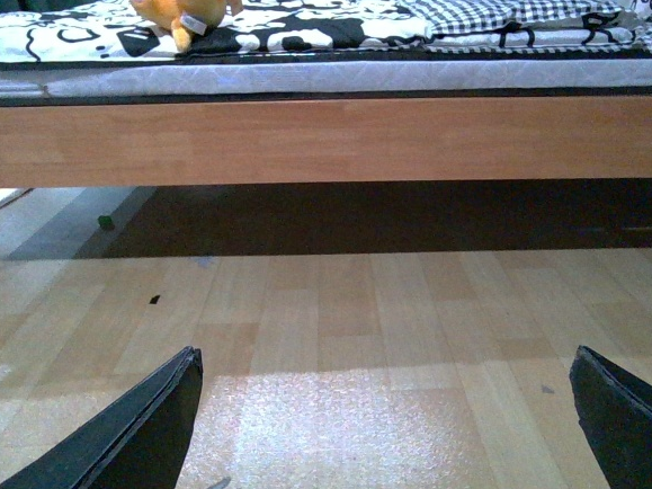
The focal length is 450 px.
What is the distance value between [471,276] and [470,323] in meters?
0.171

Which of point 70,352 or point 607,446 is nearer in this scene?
point 607,446

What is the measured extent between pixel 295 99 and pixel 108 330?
0.631 meters

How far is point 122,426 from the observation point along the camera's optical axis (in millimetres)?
75

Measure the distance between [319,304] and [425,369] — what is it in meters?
0.290

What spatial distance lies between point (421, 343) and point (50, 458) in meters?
0.889

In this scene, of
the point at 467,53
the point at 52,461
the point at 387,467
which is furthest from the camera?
the point at 467,53

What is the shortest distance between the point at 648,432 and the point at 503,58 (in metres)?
0.954

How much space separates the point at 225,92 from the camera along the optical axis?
0.912m

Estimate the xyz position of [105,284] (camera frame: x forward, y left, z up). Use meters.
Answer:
(1.115, 0.545, -0.099)

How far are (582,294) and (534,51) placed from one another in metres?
0.545

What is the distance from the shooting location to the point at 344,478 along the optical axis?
2.129ft

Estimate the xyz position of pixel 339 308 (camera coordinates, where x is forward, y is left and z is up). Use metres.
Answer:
(1.011, -0.031, -0.144)

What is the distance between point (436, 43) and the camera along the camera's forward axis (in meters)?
0.904

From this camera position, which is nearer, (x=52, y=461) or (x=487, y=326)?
(x=52, y=461)

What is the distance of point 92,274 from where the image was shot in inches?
45.41

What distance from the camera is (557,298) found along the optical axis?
100.4cm

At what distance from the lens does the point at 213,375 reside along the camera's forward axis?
854 millimetres

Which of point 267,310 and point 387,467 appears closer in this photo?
point 387,467

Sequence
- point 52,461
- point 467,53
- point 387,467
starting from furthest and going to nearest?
1. point 467,53
2. point 387,467
3. point 52,461

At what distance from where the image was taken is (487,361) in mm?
855

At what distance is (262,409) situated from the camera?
77.9 centimetres

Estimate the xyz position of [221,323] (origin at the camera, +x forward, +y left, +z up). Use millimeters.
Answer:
(982, 228, -174)
